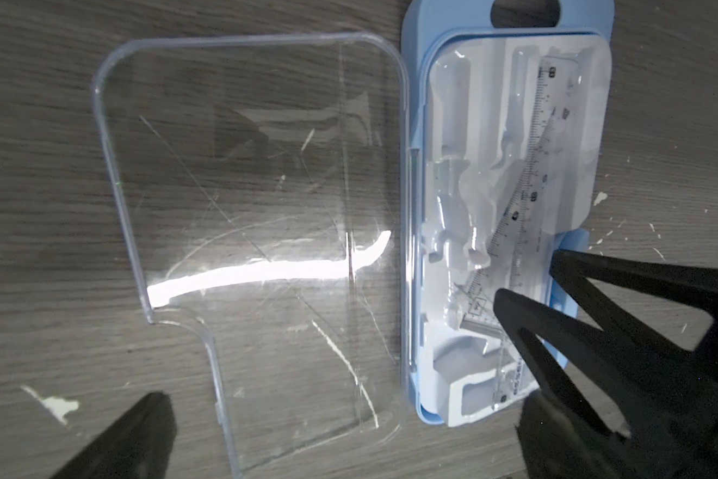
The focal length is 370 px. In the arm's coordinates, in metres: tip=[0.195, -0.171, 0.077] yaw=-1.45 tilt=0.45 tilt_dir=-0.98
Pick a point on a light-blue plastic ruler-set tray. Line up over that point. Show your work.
Light-blue plastic ruler-set tray: at (346, 184)
Where the gripper would land: (274, 298)
Error right in the image ≈ 0.032 m
Error up in the image ≈ 0.043 m
Image right, in the arm's axes = (cos(yaw), sin(yaw)) = (cos(-1.45), sin(-1.45)) = (0.121, -0.993)
Image up, in the arm's axes = (-sin(yaw), cos(yaw)) = (0.993, 0.121)
Move = error right × image right + error up × image up = 0.032 × (0.121, -0.993) + 0.043 × (0.993, 0.121) = (0.047, -0.027) m
Target = tip + move = (0.195, -0.171) + (0.047, -0.027) = (0.242, -0.198) m
Length of the move = √(0.047² + (-0.027)²) = 0.054 m
Lined up before the move (within 0.02 m)? 0.054 ≥ 0.02, so no
